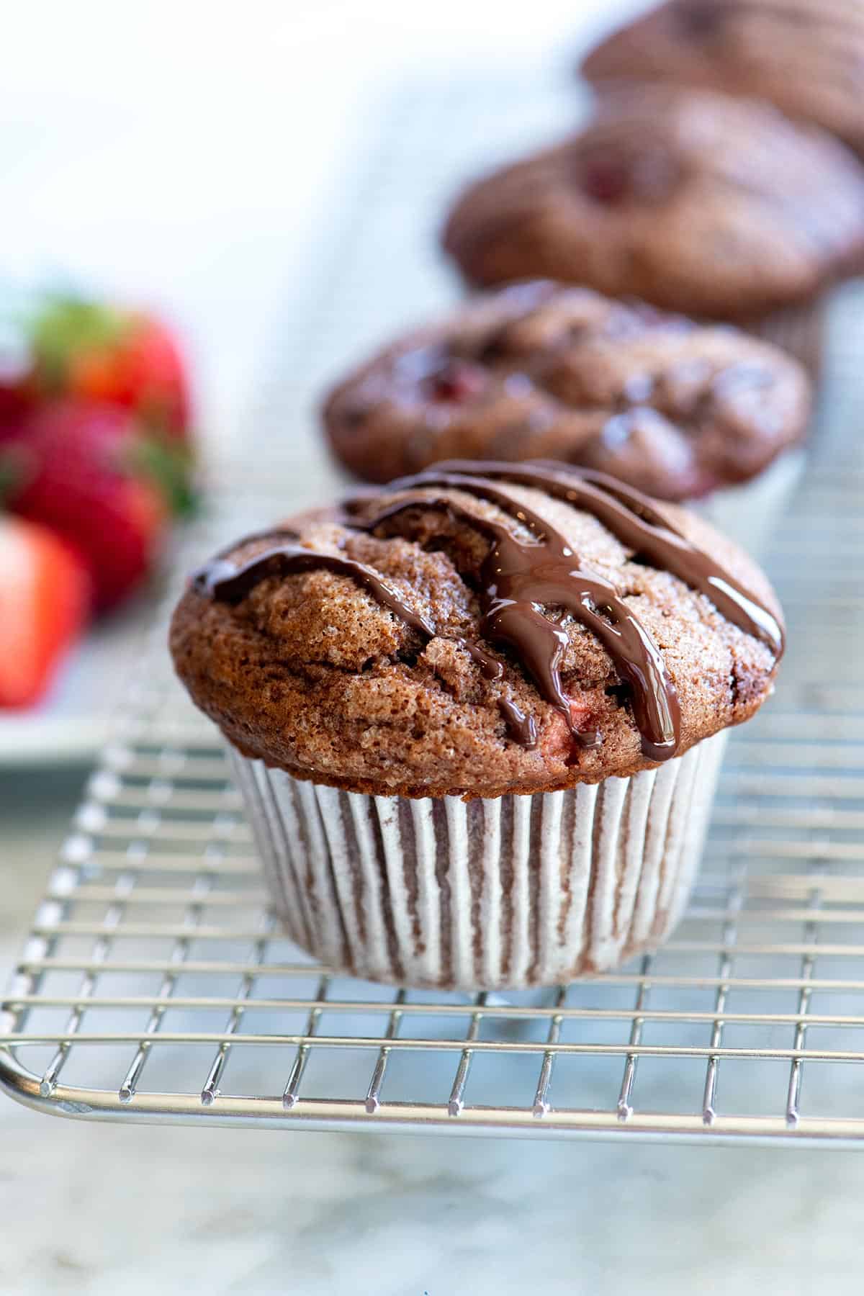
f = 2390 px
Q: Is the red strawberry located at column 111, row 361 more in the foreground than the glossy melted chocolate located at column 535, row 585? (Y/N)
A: N
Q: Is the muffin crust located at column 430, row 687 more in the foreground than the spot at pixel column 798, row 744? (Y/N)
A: Y
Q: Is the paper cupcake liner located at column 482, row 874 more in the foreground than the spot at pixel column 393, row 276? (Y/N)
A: Y
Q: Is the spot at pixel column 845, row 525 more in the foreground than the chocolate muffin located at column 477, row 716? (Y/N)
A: N
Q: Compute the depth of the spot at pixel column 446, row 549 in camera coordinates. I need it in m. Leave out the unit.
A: 0.309
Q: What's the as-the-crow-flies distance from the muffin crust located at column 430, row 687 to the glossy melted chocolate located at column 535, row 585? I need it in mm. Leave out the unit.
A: 19
